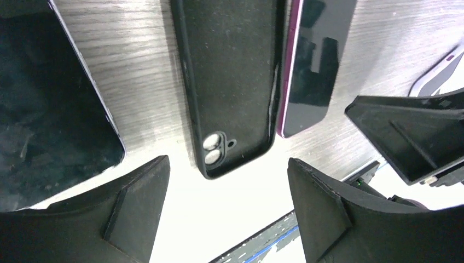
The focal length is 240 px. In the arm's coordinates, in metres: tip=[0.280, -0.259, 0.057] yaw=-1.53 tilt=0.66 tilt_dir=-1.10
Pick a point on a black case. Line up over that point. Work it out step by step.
Black case: pixel (229, 31)
Where the gripper would land: (200, 136)
Gap right in the picture ≈ 0.027 m
Gap up in the picture ≈ 0.068 m
Picture right, in the arm's axes = (cos(yaw), sin(yaw)) = (cos(-1.53), sin(-1.53)) = (0.041, -0.999)
Picture up, in the arm's axes = (-sin(yaw), cos(yaw)) = (0.999, 0.041)
Move = gap right × picture right + gap up × picture up = 0.027 × (0.041, -0.999) + 0.068 × (0.999, 0.041) = (0.069, -0.024) m
New position = tip + move = (0.280, -0.259) + (0.069, -0.024) = (0.349, -0.283) m
Distance to move = √(0.069² + (-0.024)²) = 0.073 m
Lined up to begin with (within 0.02 m)? 0.073 ≥ 0.02, so no
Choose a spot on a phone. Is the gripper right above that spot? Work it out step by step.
Phone: pixel (62, 144)
Where the gripper would land: (200, 136)
Gap right in the picture ≈ -0.078 m
Gap up in the picture ≈ 0.027 m (measured in the arm's xy plane; from this camera angle, the point appears below the landing spot)
Picture right, in the arm's axes = (cos(yaw), sin(yaw)) = (cos(-1.53), sin(-1.53)) = (0.041, -0.999)
Picture up, in the arm's axes = (-sin(yaw), cos(yaw)) = (0.999, 0.041)
Move = gap right × picture right + gap up × picture up = -0.078 × (0.041, -0.999) + 0.027 × (0.999, 0.041) = (0.024, 0.079) m
New position = tip + move = (0.280, -0.259) + (0.024, 0.079) = (0.304, -0.180) m
Distance to move = √(0.024² + 0.079²) = 0.083 m
Lined up (within 0.02 m)? 0.083 ≥ 0.02, so no
